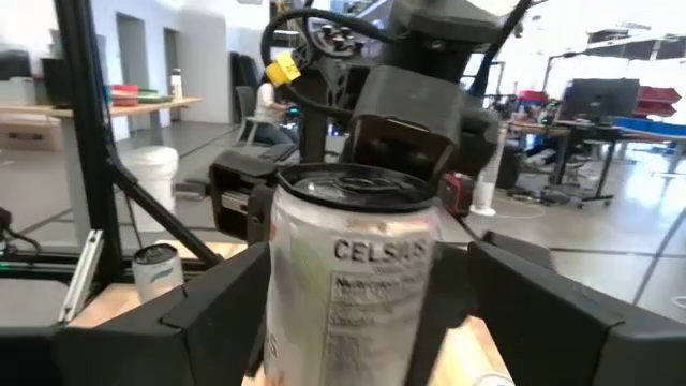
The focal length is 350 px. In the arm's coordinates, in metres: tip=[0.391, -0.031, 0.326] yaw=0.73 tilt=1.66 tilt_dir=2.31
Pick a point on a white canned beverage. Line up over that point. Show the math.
White canned beverage: pixel (356, 214)
Going straight down, the gripper lands at: (374, 254)
Gap right in the picture ≈ -0.008 m
Gap up in the picture ≈ -0.004 m
Picture right, in the arm's axes = (cos(yaw), sin(yaw)) = (cos(0.73), sin(0.73)) = (0.745, 0.667)
Picture up, in the arm's axes = (-sin(yaw), cos(yaw)) = (-0.667, 0.745)
Move = gap right · picture right + gap up · picture up = -0.008 · (0.745, 0.667) + (-0.004) · (-0.667, 0.745) = (-0.003, -0.008) m
New position = tip + move = (0.391, -0.031) + (-0.003, -0.008) = (0.388, -0.039) m
Distance to move = √((-0.003)² + (-0.008)²) = 0.009 m
Lined up to begin with (within 0.02 m)? 0.009 < 0.02, so yes
